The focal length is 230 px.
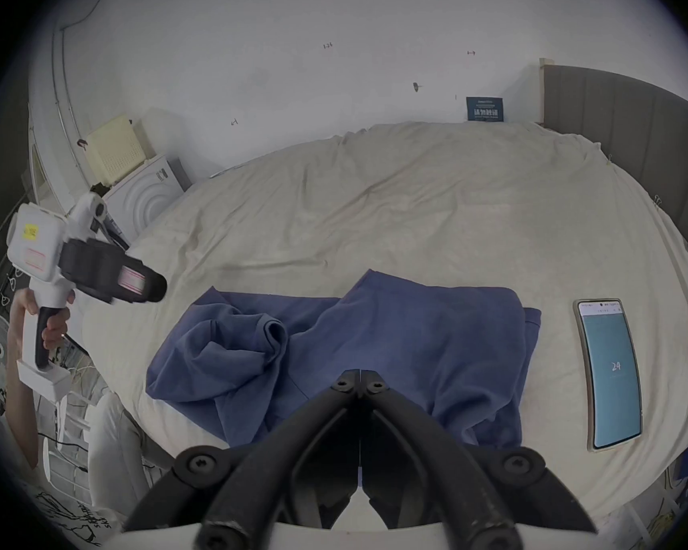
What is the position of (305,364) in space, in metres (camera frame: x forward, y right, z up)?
(0.194, -0.036, -0.081)

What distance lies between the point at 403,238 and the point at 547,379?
245 mm

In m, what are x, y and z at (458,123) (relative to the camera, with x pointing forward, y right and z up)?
(0.800, 0.511, 0.698)

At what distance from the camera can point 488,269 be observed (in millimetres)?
232

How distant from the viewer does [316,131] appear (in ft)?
3.29

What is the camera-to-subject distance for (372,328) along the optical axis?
20.2cm

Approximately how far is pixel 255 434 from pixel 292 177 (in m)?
0.62

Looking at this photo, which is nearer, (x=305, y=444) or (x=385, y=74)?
(x=305, y=444)

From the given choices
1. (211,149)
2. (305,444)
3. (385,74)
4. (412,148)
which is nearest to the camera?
(305,444)

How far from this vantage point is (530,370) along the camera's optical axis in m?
0.15

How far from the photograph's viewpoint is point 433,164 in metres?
0.44

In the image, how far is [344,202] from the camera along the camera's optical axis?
1.353ft

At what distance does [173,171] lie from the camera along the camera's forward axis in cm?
129.8

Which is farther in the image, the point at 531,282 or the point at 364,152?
the point at 364,152

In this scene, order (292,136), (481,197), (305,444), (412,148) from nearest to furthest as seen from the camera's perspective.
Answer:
(305,444)
(481,197)
(412,148)
(292,136)

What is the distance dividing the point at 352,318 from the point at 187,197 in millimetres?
1249

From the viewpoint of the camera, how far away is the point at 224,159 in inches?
48.05

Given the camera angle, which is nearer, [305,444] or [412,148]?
[305,444]

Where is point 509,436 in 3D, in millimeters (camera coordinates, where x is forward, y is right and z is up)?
(104, 114, -116)

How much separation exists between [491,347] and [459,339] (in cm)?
2.8

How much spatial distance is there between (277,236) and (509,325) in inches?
14.69

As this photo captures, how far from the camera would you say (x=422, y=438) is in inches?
2.09

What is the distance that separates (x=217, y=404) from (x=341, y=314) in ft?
0.51
